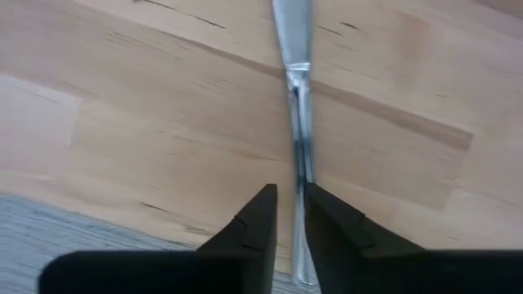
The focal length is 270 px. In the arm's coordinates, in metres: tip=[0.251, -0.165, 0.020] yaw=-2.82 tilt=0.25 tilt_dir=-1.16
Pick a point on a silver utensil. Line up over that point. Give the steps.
Silver utensil: at (298, 123)
Where the gripper would land: (283, 178)
Gap right in the image ≈ 0.006 m
Gap up in the image ≈ 0.028 m
Image right, in the arm's axes = (cos(yaw), sin(yaw)) = (cos(-2.82), sin(-2.82)) = (-0.949, -0.316)
Image up, in the arm's axes = (-sin(yaw), cos(yaw)) = (0.316, -0.949)
Move = gap right * image right + gap up * image up = 0.006 * (-0.949, -0.316) + 0.028 * (0.316, -0.949) = (0.003, -0.028) m
New position = tip + move = (0.251, -0.165) + (0.003, -0.028) = (0.254, -0.193) m
Length of the move = sqrt(0.003^2 + (-0.028)^2) = 0.028 m
Lined up before moving (within 0.02 m)? 0.028 >= 0.02, so no
